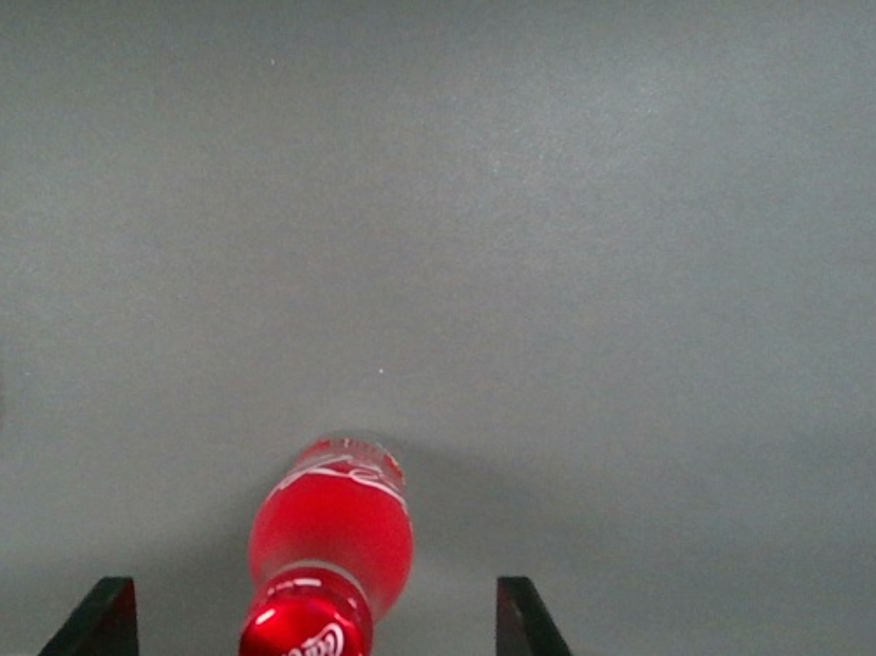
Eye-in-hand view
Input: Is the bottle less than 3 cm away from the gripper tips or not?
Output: yes
